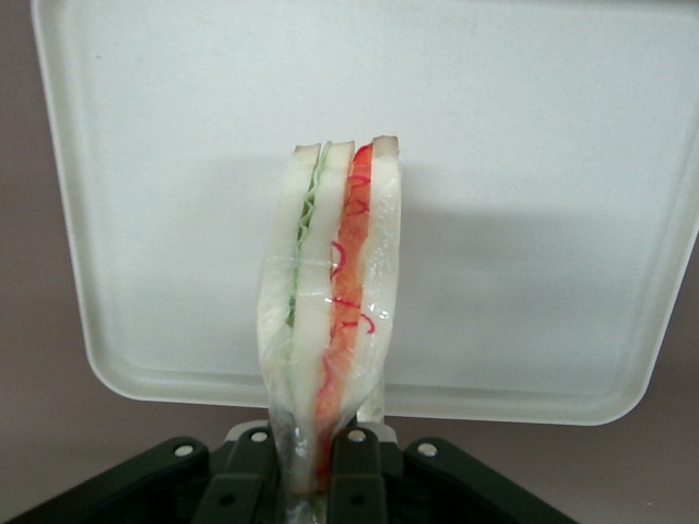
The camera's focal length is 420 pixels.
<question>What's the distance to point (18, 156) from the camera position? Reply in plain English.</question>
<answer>Point (18, 156) appears at a camera distance of 25.4 centimetres.</answer>
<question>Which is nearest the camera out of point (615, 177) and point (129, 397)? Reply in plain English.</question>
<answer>From the camera's viewpoint, the closer of point (615, 177) and point (129, 397) is point (615, 177).</answer>
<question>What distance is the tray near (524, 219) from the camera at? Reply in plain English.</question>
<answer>Relative to the camera, the tray near (524, 219) sits at a depth of 25.8 centimetres.</answer>
